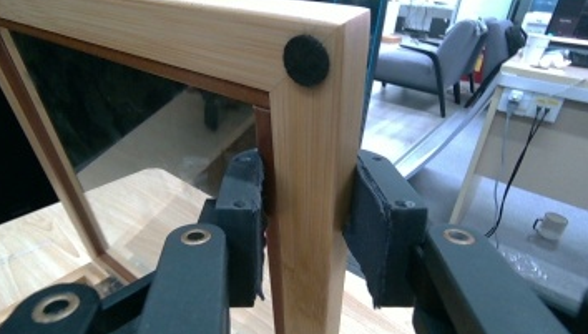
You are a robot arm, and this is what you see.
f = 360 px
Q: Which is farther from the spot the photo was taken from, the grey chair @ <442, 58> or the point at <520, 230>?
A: grey chair @ <442, 58>
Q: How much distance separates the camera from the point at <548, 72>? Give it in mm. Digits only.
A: 1201
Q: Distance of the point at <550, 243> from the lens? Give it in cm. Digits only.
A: 165.3
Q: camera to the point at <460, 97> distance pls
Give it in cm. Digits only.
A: 358.1
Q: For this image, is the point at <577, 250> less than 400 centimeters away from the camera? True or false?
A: True
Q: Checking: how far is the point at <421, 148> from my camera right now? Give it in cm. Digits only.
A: 232.3
